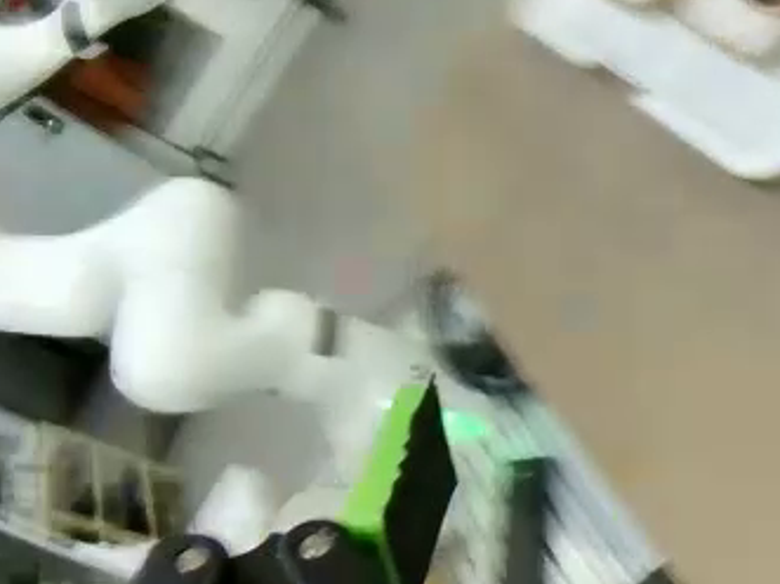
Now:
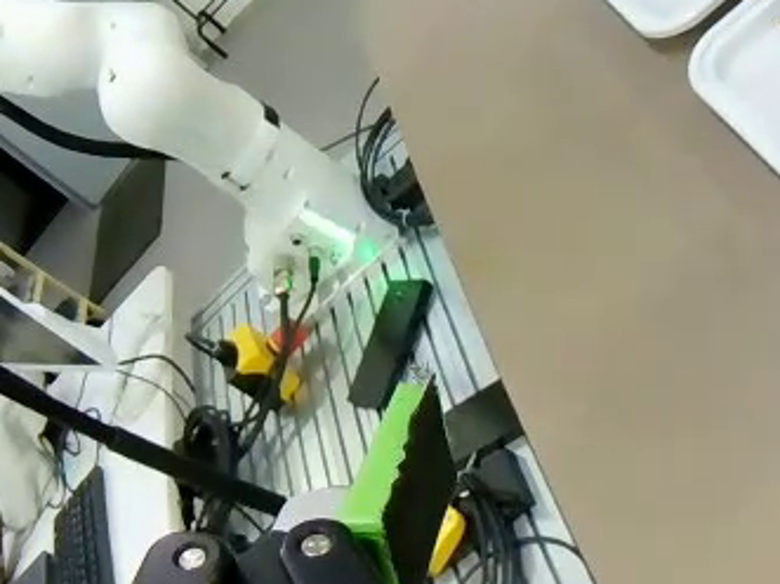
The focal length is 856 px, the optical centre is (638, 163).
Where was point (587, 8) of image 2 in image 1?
[661, 148]
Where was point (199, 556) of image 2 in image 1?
on the gripper
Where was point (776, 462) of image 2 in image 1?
out of view
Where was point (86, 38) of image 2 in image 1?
[102, 284]
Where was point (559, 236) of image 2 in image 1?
[710, 432]
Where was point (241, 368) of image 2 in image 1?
hidden
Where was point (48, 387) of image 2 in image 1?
out of view
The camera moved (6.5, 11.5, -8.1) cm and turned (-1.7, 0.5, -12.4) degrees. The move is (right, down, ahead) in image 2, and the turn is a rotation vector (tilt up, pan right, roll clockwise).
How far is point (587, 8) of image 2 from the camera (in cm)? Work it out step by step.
In image 1: (661, 148)
Lens distortion: small
With the camera's turn undone = (661, 148) rotated by (1.7, -0.5, 12.4) degrees = (659, 127)
Disparity in y = 127 - 8 = 119 px
Pixels from centre = 127 - 163 = -36 px
Depth = (focal length · move down - pixels from centre · move ahead) / disparity = (856 · 11.5 - (-36) · (-8.1)) / 119 = (9844 - 291.6) / 119 = 9552.4 / 119 = 80.3 cm
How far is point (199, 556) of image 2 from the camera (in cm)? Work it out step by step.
In image 1: it moves with the camera, so can't triangulate
Depth ≈ 8.9 cm
